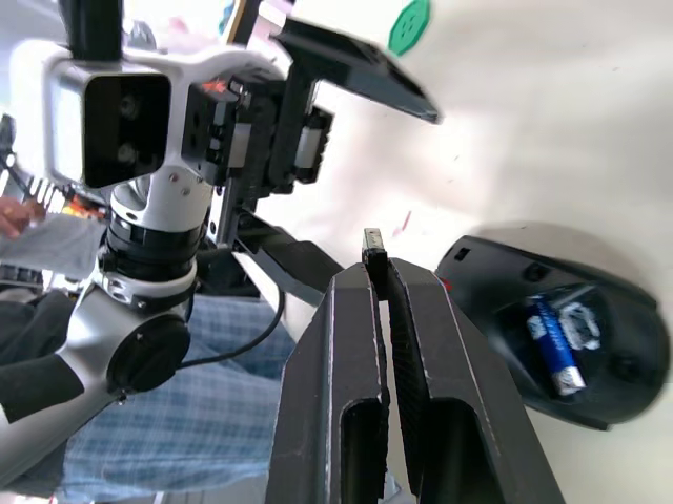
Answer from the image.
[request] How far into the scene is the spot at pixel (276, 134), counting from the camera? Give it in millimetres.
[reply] 175
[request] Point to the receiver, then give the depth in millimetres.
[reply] (373, 244), 101 millimeters
